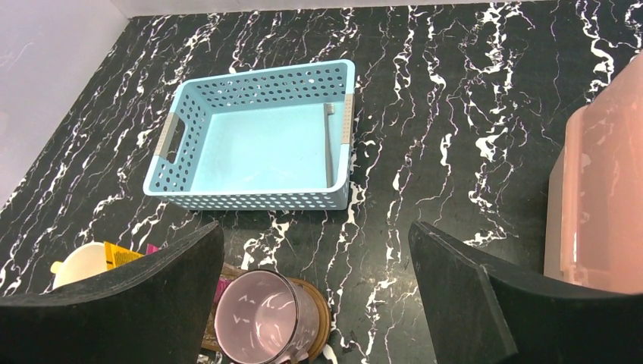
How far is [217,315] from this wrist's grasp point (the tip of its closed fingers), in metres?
0.229

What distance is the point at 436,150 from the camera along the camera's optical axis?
18.31 inches

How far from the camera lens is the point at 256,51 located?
66.0 centimetres

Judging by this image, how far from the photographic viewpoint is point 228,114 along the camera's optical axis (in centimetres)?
59.8

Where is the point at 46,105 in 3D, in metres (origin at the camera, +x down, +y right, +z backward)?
(-0.183, -0.627, -0.739)

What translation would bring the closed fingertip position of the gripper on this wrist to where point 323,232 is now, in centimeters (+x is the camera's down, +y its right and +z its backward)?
(4.6, 0.4, -30.6)

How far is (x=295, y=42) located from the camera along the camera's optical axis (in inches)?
25.29

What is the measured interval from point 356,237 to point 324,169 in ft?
0.381

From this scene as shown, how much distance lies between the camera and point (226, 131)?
58.1cm

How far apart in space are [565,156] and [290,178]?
13.44 inches

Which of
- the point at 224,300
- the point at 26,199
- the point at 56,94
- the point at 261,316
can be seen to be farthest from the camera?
the point at 56,94

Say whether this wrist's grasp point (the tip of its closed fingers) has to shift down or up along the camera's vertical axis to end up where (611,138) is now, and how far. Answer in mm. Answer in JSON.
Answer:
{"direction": "up", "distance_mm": 55}

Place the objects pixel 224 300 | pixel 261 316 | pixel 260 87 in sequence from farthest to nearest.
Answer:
1. pixel 260 87
2. pixel 261 316
3. pixel 224 300

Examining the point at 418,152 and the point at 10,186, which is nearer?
the point at 418,152

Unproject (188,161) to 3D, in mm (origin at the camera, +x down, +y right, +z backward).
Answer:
(-39, -221, -542)

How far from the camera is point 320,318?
0.380 m

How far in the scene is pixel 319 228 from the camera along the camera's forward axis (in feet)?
1.507

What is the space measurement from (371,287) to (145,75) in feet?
2.175

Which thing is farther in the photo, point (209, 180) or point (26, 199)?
point (26, 199)

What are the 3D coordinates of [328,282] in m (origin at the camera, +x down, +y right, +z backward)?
(0.125, 0.009, -0.424)

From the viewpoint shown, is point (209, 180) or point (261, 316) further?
point (209, 180)

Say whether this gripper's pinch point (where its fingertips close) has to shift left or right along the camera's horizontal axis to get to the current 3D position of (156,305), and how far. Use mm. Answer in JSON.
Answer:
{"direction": "left", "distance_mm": 42}

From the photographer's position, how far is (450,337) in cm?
10.4

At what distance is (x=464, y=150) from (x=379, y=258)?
0.629 feet

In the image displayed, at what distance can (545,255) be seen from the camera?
35.9cm

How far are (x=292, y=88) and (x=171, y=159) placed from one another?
0.770ft

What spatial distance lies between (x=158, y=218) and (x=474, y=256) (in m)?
0.545
